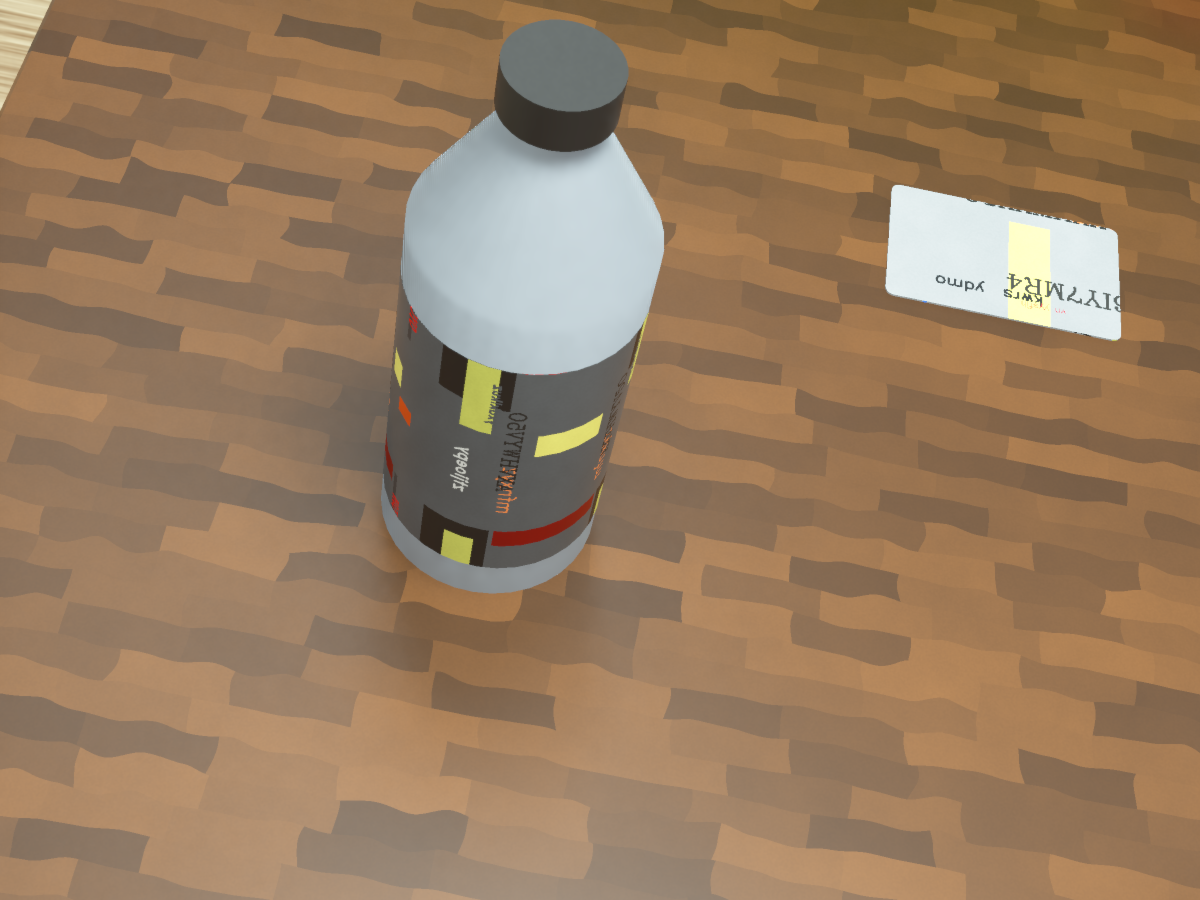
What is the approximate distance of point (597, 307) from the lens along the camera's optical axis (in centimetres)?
44.7

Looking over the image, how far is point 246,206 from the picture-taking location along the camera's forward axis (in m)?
0.622

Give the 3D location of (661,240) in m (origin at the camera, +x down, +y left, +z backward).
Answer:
(-0.054, -0.016, -0.465)

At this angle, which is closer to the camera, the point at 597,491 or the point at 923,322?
the point at 597,491

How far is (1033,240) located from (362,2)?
26.6 centimetres

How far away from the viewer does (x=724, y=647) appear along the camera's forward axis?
550 mm

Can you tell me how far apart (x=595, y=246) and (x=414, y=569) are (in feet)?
0.492

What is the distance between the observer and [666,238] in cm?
64.2

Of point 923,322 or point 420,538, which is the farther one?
point 923,322

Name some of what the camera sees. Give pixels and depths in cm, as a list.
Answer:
- card (1003, 263): 65.8 cm

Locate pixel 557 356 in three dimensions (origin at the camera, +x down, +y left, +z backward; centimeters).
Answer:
(-2.3, 1.1, -45.5)

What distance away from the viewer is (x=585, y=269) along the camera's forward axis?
0.441 metres

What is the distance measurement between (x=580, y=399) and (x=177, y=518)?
0.481 feet

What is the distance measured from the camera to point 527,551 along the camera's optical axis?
0.533 m

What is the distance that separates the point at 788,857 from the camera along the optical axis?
51.4 centimetres

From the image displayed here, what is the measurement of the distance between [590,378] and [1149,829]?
0.220m

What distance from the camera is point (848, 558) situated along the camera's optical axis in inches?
22.66

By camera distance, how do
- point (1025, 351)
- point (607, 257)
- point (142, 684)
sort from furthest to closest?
point (1025, 351)
point (142, 684)
point (607, 257)
